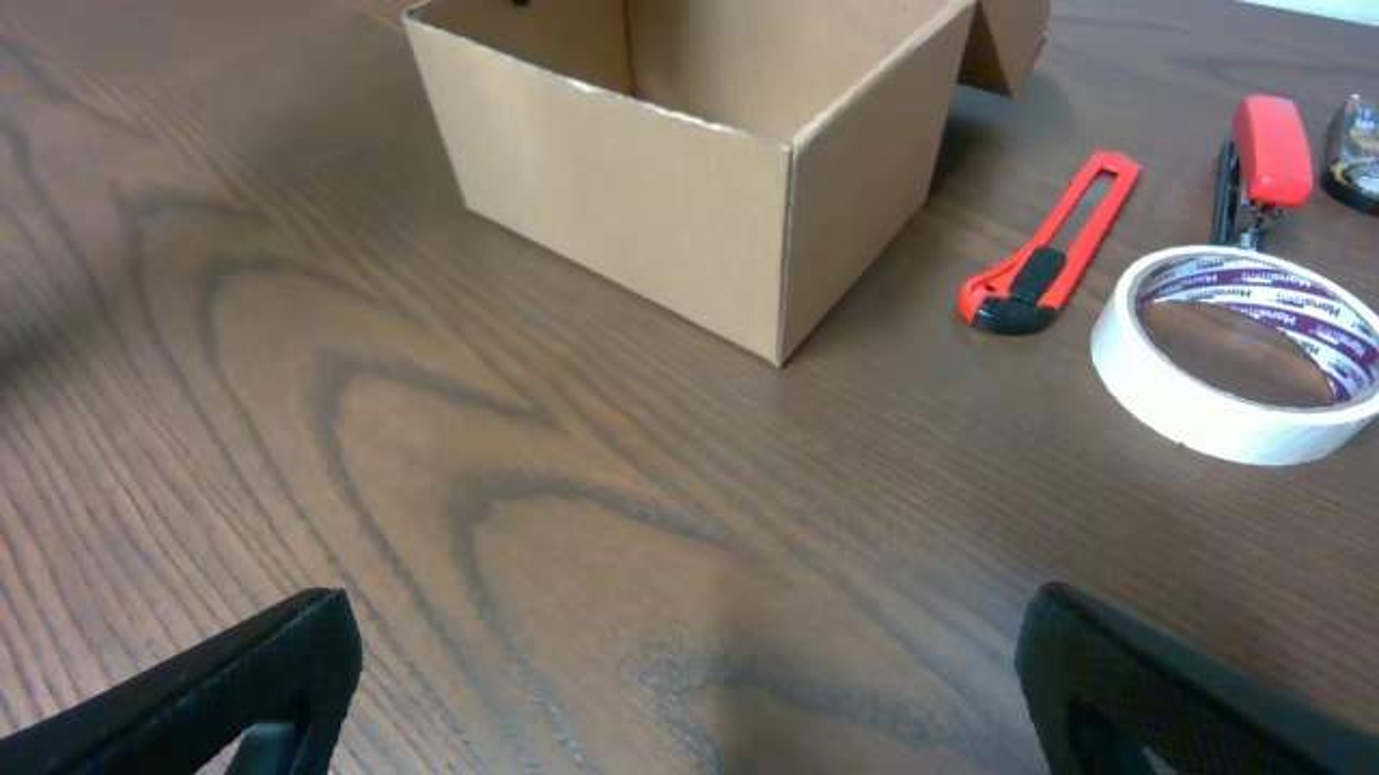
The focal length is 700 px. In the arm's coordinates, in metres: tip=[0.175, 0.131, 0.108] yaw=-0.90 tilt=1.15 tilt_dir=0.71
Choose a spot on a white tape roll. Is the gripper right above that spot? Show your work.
White tape roll: pixel (1246, 431)
Spot straight below the gripper: below the image
Error right in the image ≈ 0.181 m
Error up in the image ≈ 0.108 m
Image right, in the arm's axes = (cos(yaw), sin(yaw)) = (cos(-0.90), sin(-0.90)) = (0.622, -0.783)
Image up, in the arm's axes = (-sin(yaw), cos(yaw)) = (0.783, 0.622)
Move = error right × image right + error up × image up = 0.181 × (0.622, -0.783) + 0.108 × (0.783, 0.622) = (0.197, -0.075) m
New position = tip + move = (0.175, 0.131) + (0.197, -0.075) = (0.372, 0.056) m
Distance to move = √(0.197² + (-0.075)²) = 0.211 m
Lined up (within 0.02 m)? 0.211 ≥ 0.02, so no
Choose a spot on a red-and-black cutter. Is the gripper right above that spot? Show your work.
Red-and-black cutter: pixel (1013, 300)
Spot straight below the gripper: below the image
Error right in the image ≈ 0.125 m
Error up in the image ≈ 0.179 m
Image right, in the arm's axes = (cos(yaw), sin(yaw)) = (cos(-0.90), sin(-0.90)) = (0.622, -0.783)
Image up, in the arm's axes = (-sin(yaw), cos(yaw)) = (0.783, 0.622)
Move = error right × image right + error up × image up = 0.125 × (0.622, -0.783) + 0.179 × (0.783, 0.622) = (0.218, 0.013) m
New position = tip + move = (0.175, 0.131) + (0.218, 0.013) = (0.393, 0.144) m
Distance to move = √(0.218² + 0.013²) = 0.218 m
Lined up (within 0.02 m)? 0.218 ≥ 0.02, so no
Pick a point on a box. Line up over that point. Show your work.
Box: pixel (692, 138)
Spot straight below the gripper: below the image
Error right in the image ≈ 0.000 m
Error up in the image ≈ 0.170 m
Image right, in the arm's axes = (cos(yaw), sin(yaw)) = (cos(-0.90), sin(-0.90)) = (0.622, -0.783)
Image up, in the arm's axes = (-sin(yaw), cos(yaw)) = (0.783, 0.622)
Move = error right × image right + error up × image up = 0.000 × (0.622, -0.783) + 0.170 × (0.783, 0.622) = (0.133, 0.106) m
New position = tip + move = (0.175, 0.131) + (0.133, 0.106) = (0.308, 0.237) m
Distance to move = √(0.133² + 0.106²) = 0.170 m
Lined up before moving (within 0.02 m)? 0.170 ≥ 0.02, so no
